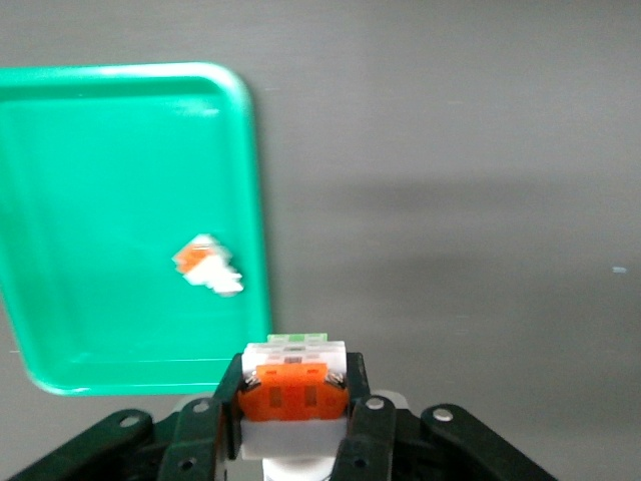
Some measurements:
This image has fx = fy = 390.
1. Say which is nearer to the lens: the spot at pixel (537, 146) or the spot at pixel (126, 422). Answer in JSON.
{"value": "spot at pixel (126, 422)"}
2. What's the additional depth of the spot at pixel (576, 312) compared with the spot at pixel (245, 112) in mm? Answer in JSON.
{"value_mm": 88}
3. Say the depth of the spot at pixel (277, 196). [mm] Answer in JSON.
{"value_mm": 386}
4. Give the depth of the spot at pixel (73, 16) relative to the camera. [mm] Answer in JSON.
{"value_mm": 335}
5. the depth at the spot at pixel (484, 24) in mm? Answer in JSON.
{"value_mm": 335}
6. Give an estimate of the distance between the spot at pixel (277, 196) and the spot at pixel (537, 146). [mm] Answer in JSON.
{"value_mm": 254}
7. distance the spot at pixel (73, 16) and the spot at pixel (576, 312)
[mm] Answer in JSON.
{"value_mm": 573}
